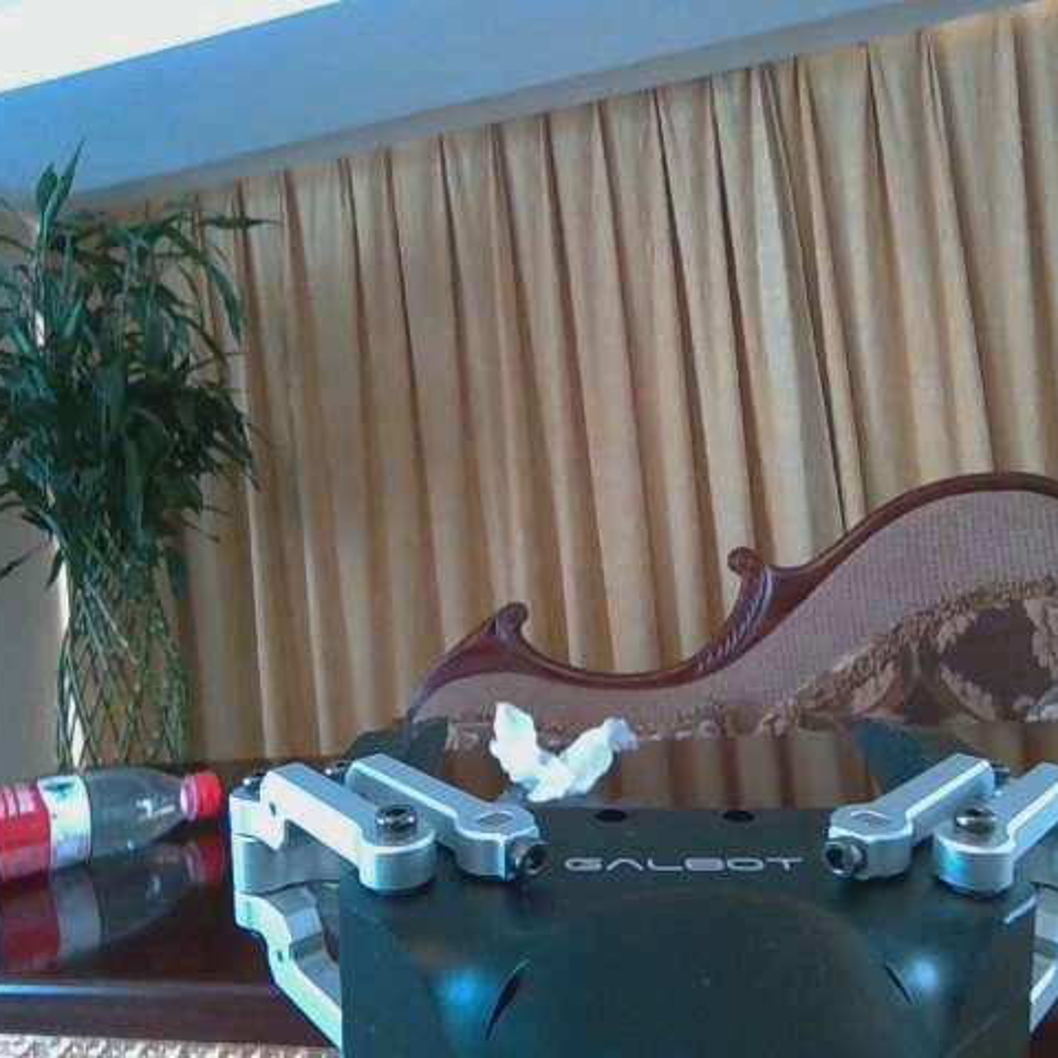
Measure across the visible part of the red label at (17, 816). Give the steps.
Actual span ≈ 5.9 cm
Edges: (16, 783), (21, 876)
Apparent span = √((21 − 16)² + (876 − 783)²) = 93 px
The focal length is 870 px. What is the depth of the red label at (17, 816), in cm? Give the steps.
Distance from the camera = focal length × actual span ÷ apparent span = 870 × 5.9 ÷ 93 = 55.2 cm
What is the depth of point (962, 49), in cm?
241.0
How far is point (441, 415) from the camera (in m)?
2.716
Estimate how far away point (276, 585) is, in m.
2.837
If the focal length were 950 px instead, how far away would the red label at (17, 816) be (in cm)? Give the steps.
Distance from the camera = focal length × actual span ÷ apparent span = 950 × 5.9 ÷ 93 = 60.3 cm
